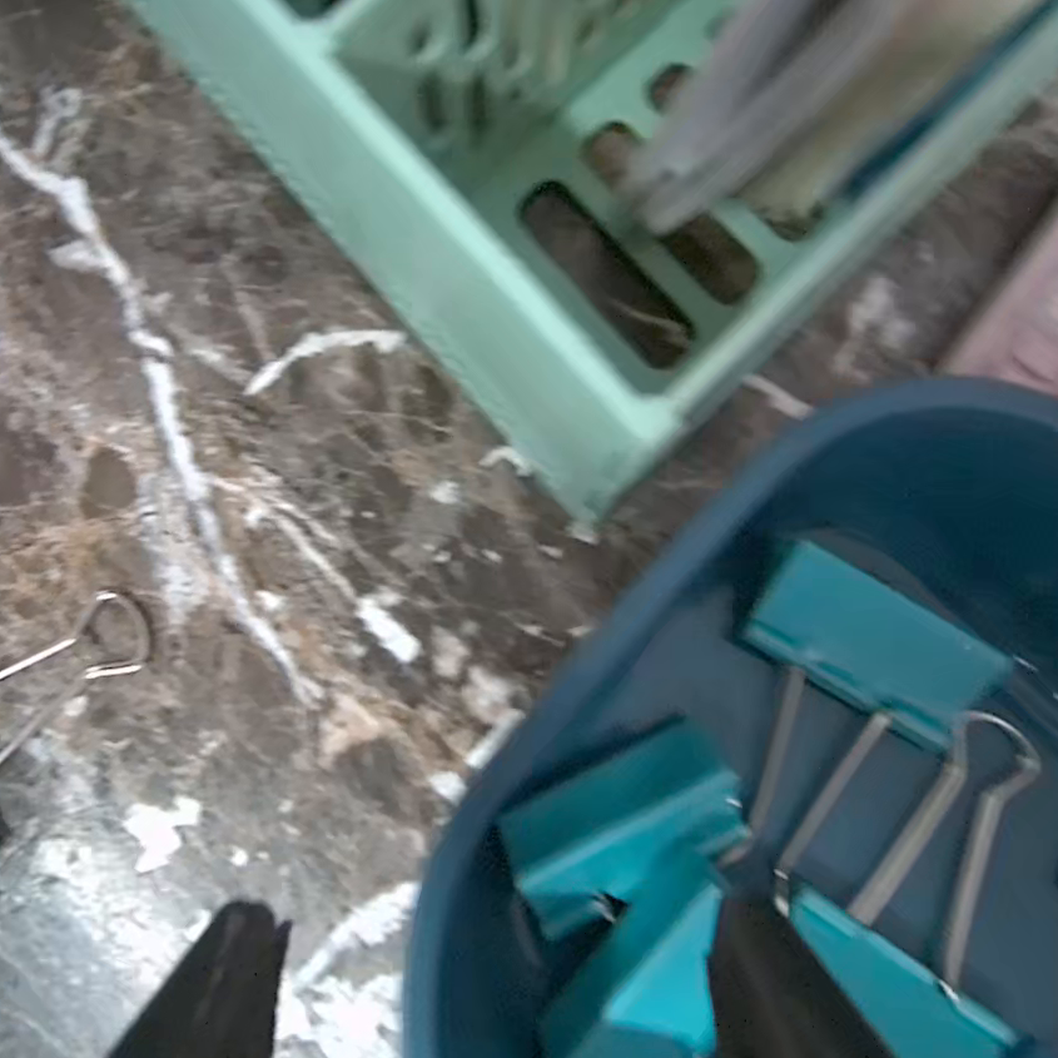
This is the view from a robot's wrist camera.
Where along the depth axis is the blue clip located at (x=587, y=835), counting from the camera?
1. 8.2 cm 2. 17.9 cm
2
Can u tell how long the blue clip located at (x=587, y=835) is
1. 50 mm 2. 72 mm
1
